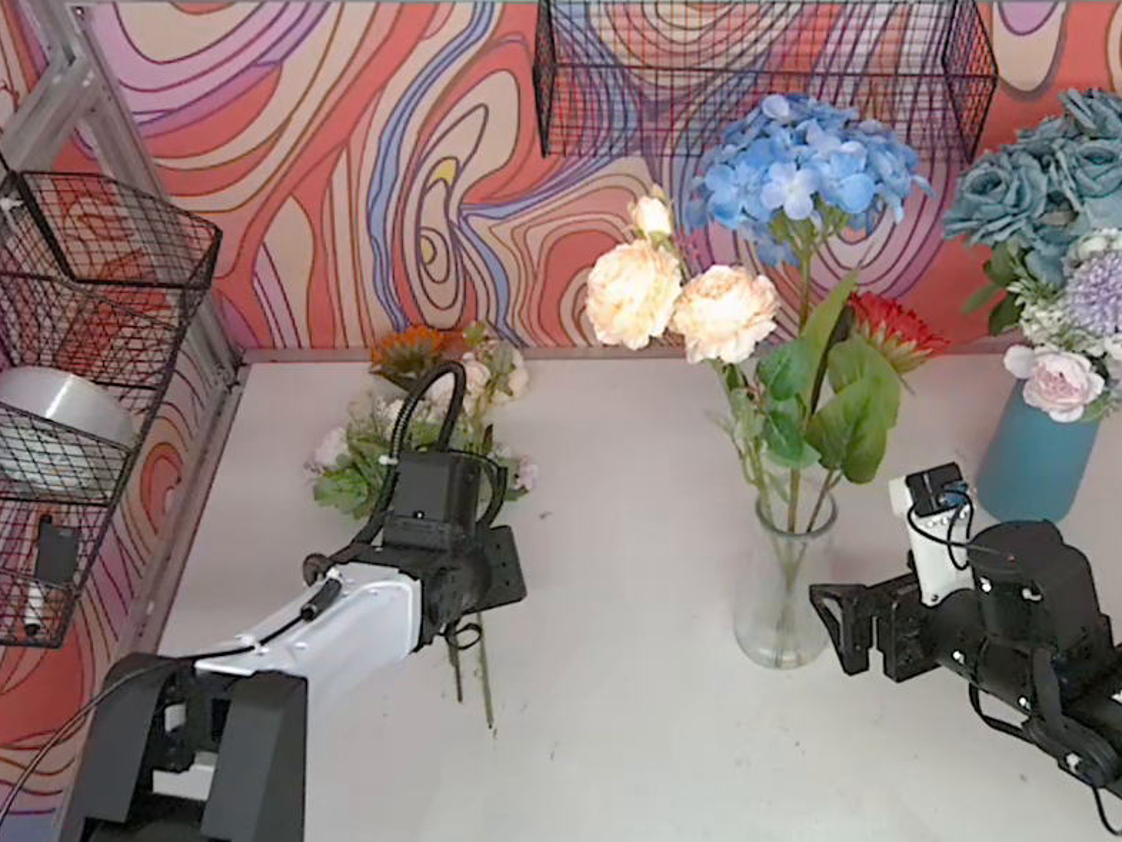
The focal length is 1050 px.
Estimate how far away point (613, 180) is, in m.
1.116
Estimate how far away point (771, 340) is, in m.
0.742
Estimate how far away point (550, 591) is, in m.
1.090
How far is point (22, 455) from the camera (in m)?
0.732
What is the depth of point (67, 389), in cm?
75.5
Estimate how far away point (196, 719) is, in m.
0.514
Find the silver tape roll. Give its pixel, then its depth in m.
(65, 429), 0.706 m
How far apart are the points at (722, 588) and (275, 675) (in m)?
0.577
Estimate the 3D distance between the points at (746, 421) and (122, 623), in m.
0.694
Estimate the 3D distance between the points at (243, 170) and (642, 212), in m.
0.588
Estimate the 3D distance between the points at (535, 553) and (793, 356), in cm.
45.7
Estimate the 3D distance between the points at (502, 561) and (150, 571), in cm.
46.4
